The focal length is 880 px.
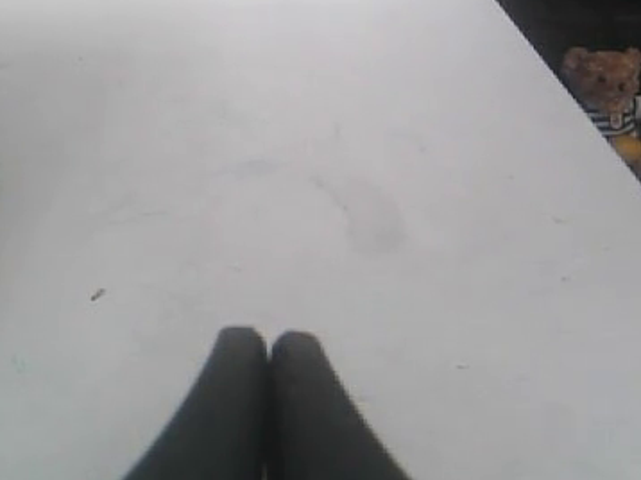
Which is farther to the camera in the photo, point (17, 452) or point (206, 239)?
point (206, 239)

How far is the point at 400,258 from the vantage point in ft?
1.209

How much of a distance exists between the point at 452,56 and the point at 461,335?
220 millimetres

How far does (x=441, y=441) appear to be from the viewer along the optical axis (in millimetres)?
300

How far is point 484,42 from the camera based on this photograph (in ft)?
1.709

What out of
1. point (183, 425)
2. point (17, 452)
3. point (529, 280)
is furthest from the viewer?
point (529, 280)

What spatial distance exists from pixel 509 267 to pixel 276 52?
7.92 inches

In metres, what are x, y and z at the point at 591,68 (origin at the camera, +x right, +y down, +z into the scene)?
(0.348, -0.221, 1.146)

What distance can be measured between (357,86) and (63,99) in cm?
15.5

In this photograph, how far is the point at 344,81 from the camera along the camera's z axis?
47.6 cm

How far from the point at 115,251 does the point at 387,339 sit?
0.379ft

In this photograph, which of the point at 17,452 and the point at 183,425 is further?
the point at 17,452

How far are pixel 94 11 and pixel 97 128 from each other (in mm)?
129

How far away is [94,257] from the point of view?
0.356 metres

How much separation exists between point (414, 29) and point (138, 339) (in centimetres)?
29.1

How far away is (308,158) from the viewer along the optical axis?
418mm

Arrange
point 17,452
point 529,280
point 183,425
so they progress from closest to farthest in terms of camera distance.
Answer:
point 183,425 → point 17,452 → point 529,280

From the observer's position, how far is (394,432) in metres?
0.302

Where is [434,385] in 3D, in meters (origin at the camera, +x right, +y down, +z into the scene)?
(0.039, 0.050, 0.318)

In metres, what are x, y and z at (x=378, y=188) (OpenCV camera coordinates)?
(0.027, -0.023, 0.404)

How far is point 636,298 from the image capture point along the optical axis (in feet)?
1.183

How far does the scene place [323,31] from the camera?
521 millimetres

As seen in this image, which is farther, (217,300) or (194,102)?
(194,102)
